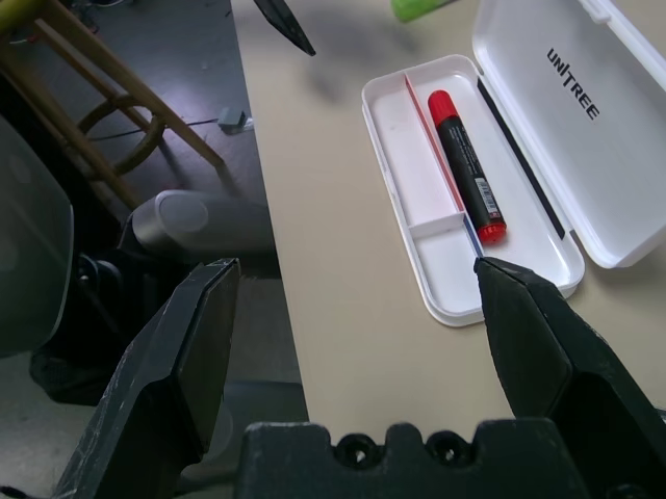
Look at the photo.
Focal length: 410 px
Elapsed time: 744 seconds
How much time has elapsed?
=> 744 seconds
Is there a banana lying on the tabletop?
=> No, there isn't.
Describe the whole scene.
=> An open white case sits on a beige tabletop, with a black and red marker inside it. Black gripper jaws reach in from the bottom of the view, and part of a green object shows at the top. To the left of the table, a wooden stool and some dark furniture stand on a grey floor.
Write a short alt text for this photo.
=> A black gripper above a table holding an open white pencil case with a marker inside.
Find the true width of the red marker @ (469, 165).
=> That'd be about 1.7 centimetres.
